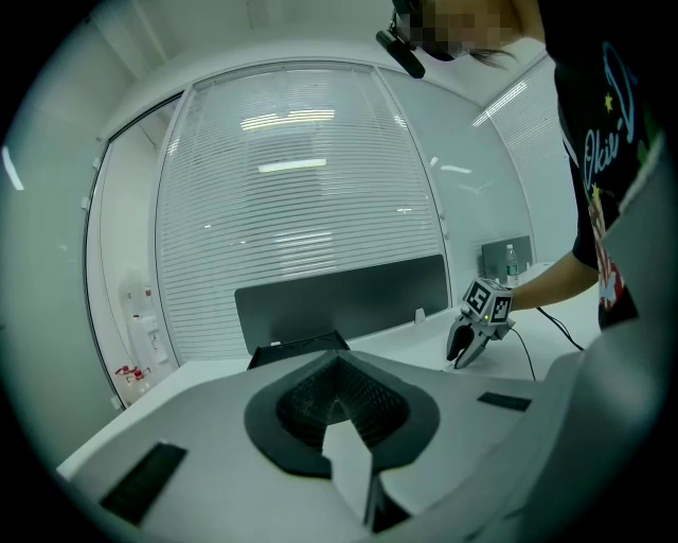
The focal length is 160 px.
Query: For this image, determine the depth of the spot at pixel (x=284, y=126). Give it in centimetres. Number only.
Result: 54.2
Query: Estimate the distance between the camera and the spot at pixel (x=308, y=252). Give it in centimetres. Number only.
Result: 54.5
Query: What's the range from the camera to the spot at pixel (x=420, y=221)? Give it in centimetres. Number only.
Result: 61.4
Query: Calculate the distance from the spot at pixel (x=284, y=126) to the spot at pixel (x=192, y=323). Give it in centimetres. Number only.
Result: 89.2
